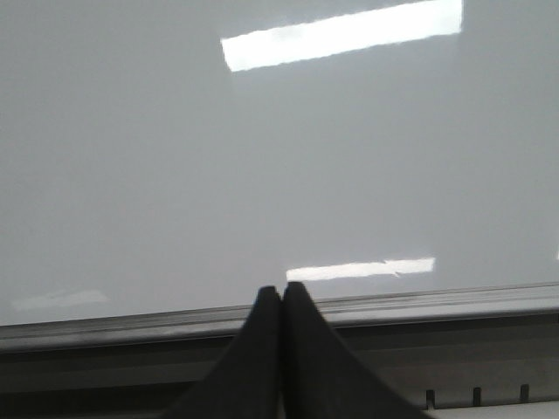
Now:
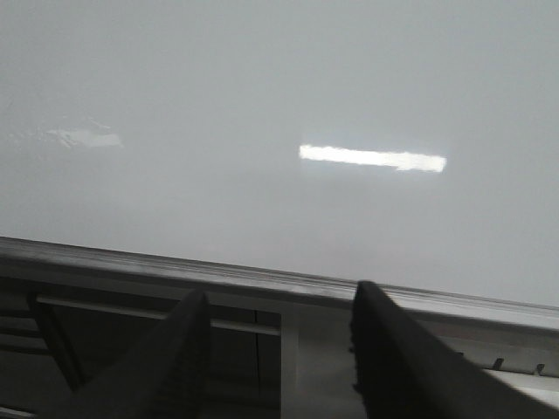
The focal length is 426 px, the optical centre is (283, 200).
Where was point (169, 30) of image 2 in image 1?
[100, 85]
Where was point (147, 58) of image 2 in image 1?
[80, 115]
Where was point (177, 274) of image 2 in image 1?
[123, 334]
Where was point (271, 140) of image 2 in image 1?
[211, 166]
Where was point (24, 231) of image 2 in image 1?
out of view
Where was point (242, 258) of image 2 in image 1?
[196, 300]
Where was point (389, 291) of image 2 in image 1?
[365, 303]
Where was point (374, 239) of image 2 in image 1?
[337, 247]
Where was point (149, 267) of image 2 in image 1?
[90, 333]
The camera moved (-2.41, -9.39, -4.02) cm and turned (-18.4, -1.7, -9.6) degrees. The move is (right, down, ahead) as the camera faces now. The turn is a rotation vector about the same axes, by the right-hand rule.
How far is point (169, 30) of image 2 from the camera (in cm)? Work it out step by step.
Match in image 1: (100, 85)
Lens distortion: small
Corrected for the turn = (100, 85) rotated by (18.4, 1.7, 9.6) degrees = (123, -114)
Shift in y = -114 - 30 = -144 px
Pixels from centre = -114 - 200 = -314 px
Depth = (focal length · move down - pixels from centre · move ahead) / shift = (426 · (-9.39) - (-314) · (-4.02)) / (-144) = (-4000.14 - 1262.28) / (-144) = -5262.42 / (-144) = 36.5 cm
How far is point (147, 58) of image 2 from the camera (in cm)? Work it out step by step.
Match in image 1: (80, 115)
Lens distortion: small
Corrected for the turn = (80, 115) rotated by (18.4, 1.7, 9.6) degrees = (99, -78)
Shift in y = -78 - 58 = -136 px
Pixels from centre = -78 - 200 = -278 px
Depth = (focal length · move down - pixels from centre · move ahead) / shift = (426 · (-9.39) - (-278) · (-4.02)) / (-136) = (-4000.14 - 1117.56) / (-136) = -5117.7 / (-136) = 37.6 cm
